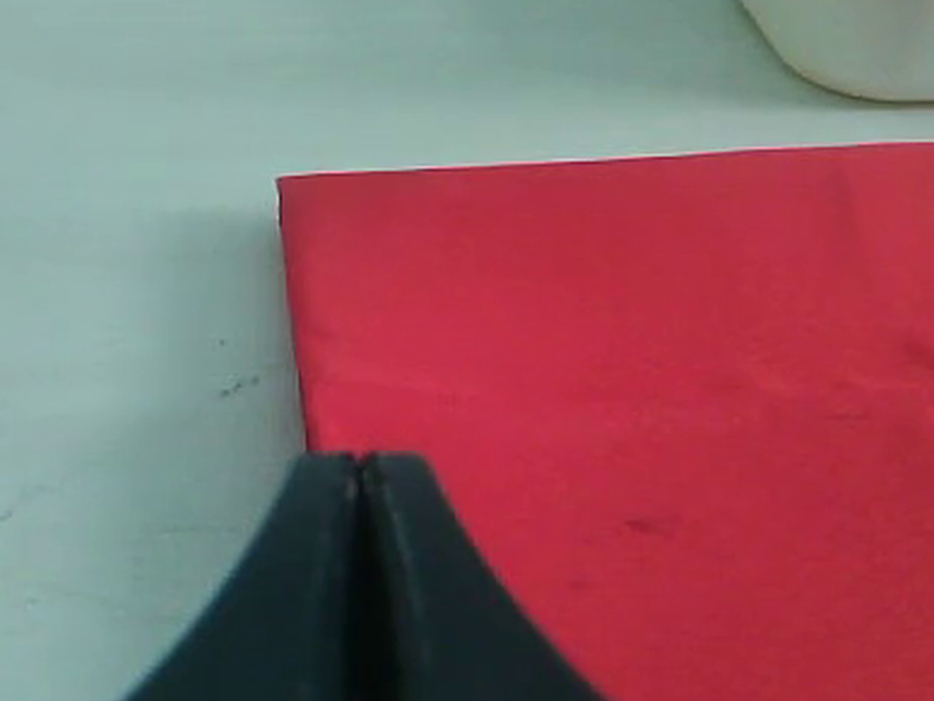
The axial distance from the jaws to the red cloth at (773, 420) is 20.1 cm.
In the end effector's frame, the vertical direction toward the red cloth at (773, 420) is down.
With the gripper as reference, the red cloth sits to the right.
